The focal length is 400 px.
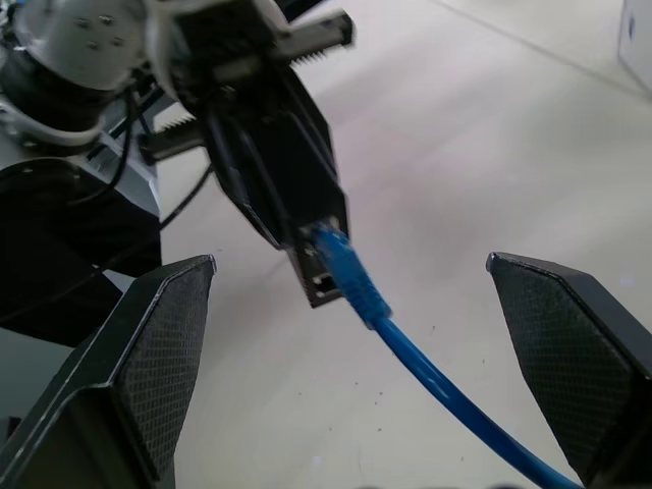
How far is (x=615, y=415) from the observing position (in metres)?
0.060

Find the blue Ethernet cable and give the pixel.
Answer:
[408,358]

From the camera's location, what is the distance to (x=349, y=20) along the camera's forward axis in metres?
0.158

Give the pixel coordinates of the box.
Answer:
(639, 46)

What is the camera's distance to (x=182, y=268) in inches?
3.35

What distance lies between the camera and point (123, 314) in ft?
0.220

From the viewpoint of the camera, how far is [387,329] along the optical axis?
3.57 inches

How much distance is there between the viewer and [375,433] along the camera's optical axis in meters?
0.191

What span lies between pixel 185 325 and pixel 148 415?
2.1cm

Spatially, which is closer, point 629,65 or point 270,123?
point 270,123

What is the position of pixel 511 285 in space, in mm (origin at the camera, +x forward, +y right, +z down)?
(91, 43, 9)

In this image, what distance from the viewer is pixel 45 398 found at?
0.182ft

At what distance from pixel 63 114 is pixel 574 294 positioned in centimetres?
26.3

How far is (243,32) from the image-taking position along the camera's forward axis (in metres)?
0.146

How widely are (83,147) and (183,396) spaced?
0.241 m

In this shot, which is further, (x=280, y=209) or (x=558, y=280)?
(x=280, y=209)

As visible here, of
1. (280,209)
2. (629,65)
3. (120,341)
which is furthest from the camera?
(629,65)

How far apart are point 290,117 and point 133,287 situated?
8.2 cm

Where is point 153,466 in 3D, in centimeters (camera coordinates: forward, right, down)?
(6.4, -2.7, 3.6)
